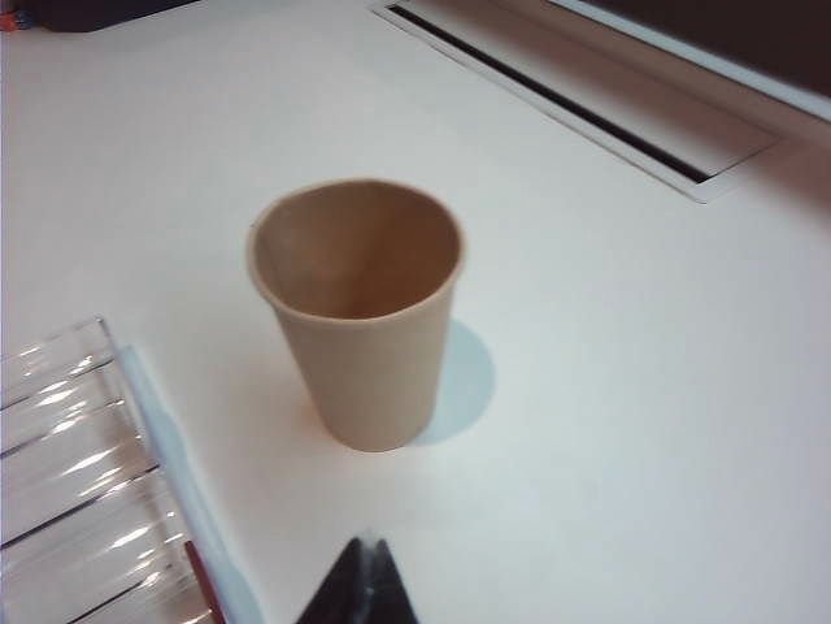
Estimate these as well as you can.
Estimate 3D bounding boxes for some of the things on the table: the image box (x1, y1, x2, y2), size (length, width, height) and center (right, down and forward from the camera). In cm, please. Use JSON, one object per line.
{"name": "brown paper cup", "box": [247, 179, 464, 451], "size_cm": [7.1, 6.9, 9.3], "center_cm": [-1.9, 0.9, 23.2]}

